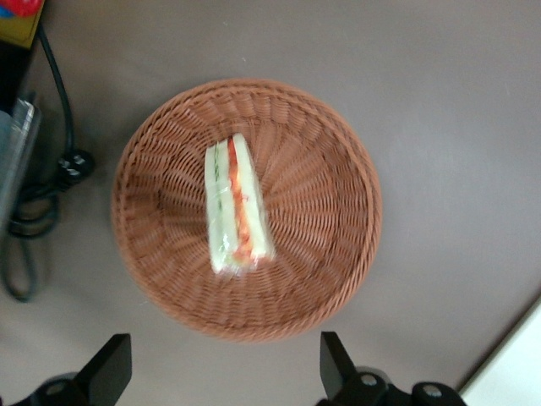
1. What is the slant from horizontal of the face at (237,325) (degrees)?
56
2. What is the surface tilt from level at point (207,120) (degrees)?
61
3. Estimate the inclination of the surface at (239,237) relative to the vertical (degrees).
45
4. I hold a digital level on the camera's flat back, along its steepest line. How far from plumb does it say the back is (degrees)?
78
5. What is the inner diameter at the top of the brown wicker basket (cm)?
27.3
